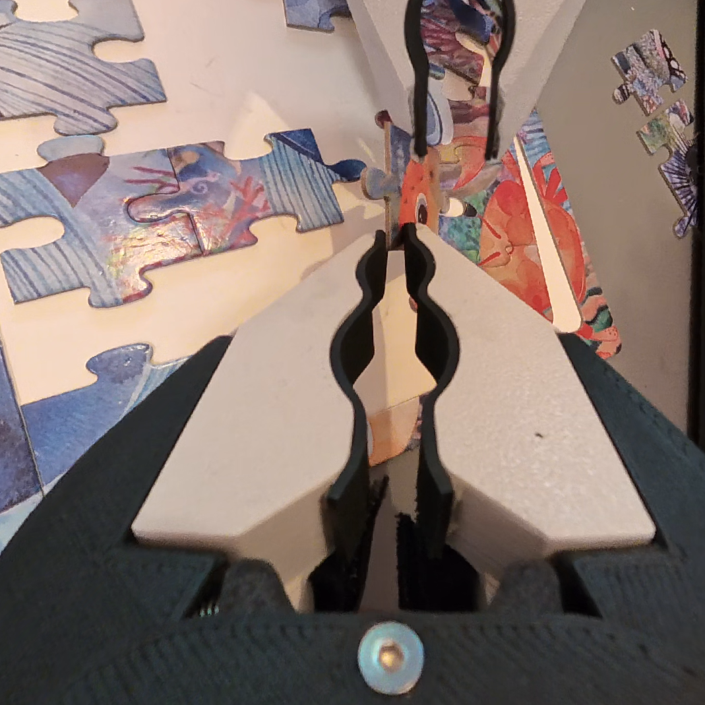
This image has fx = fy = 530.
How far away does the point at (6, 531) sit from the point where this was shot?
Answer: Approximately 13.7 cm
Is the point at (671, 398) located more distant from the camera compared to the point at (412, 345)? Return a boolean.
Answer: True
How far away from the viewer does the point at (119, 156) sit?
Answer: Approximately 15.1 cm
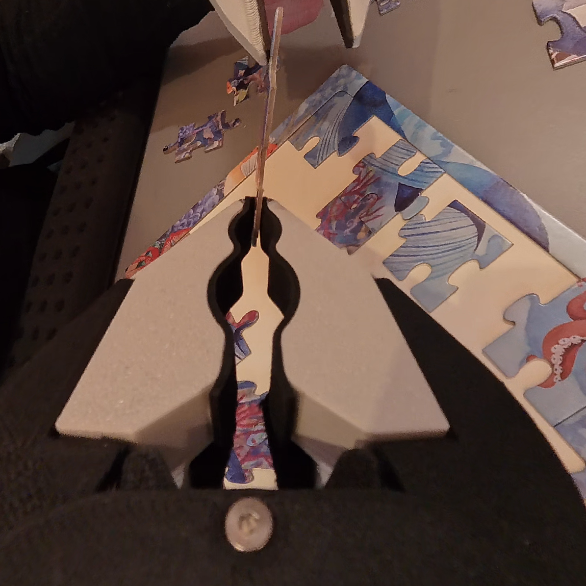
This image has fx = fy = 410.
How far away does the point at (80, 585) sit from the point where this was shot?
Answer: Approximately 4.7 cm
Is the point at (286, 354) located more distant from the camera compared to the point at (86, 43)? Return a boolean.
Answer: False
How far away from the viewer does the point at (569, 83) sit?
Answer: Approximately 19.4 cm
